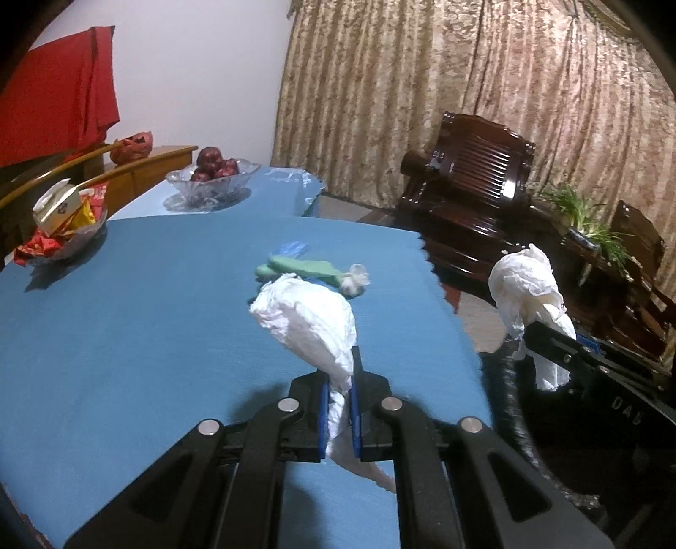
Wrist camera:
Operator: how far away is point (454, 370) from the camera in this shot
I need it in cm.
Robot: 29.4
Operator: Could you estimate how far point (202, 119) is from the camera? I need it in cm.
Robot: 140.8
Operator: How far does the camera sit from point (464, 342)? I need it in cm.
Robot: 33.6
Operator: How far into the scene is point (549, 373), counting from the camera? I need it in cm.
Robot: 12.2
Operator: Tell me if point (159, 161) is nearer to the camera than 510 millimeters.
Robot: no
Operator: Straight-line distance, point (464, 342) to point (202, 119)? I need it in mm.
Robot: 2061
